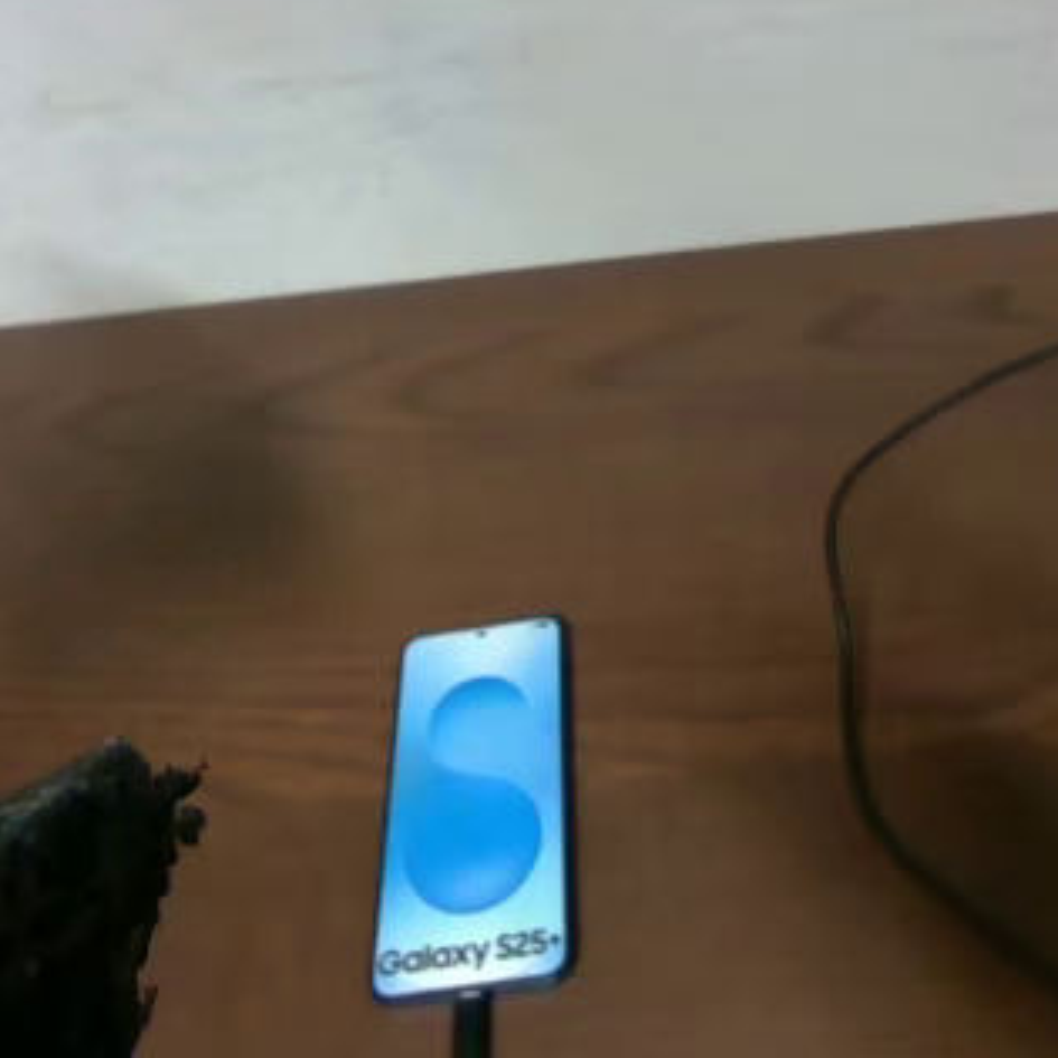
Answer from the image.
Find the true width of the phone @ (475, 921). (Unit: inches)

3.0 inches wide.

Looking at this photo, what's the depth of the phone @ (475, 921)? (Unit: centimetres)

Estimated at 40.4 centimetres.

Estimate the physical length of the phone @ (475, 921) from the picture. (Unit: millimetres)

around 152 millimetres

